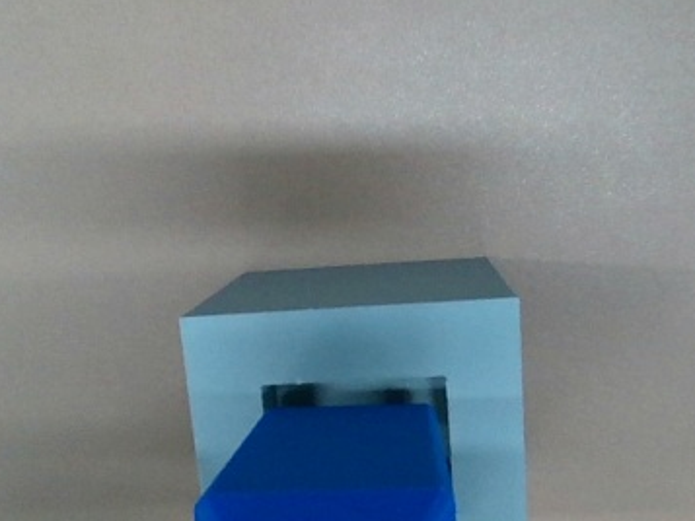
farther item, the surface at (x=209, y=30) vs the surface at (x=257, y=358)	surface at (x=209, y=30)
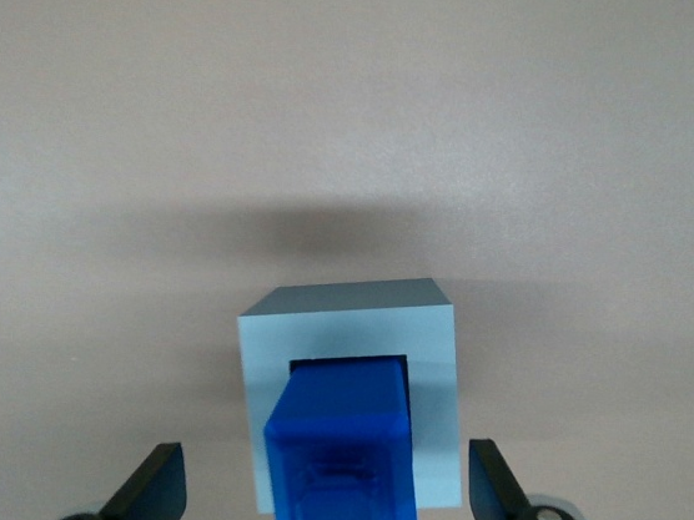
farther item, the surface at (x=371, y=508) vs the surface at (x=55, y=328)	surface at (x=55, y=328)
